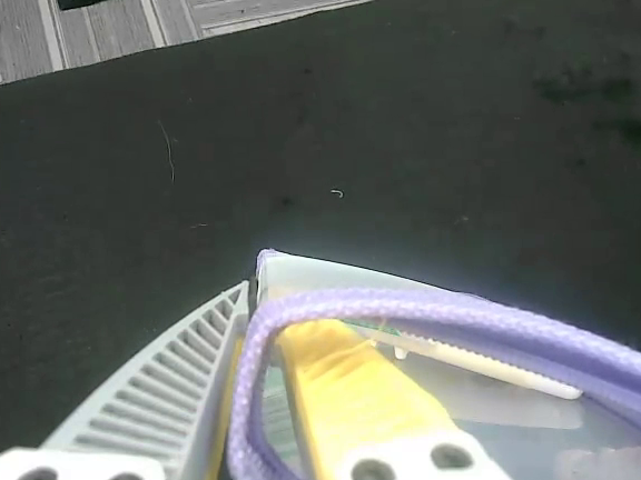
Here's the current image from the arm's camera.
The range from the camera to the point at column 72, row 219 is 261 mm.
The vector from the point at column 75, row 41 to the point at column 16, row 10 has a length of 147 mm.
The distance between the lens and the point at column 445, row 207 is 286 mm.
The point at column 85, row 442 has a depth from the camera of 81 mm.
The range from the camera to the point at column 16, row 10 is 1076 mm.
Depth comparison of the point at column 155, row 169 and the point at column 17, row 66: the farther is the point at column 17, row 66.
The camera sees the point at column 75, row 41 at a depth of 1084 mm.
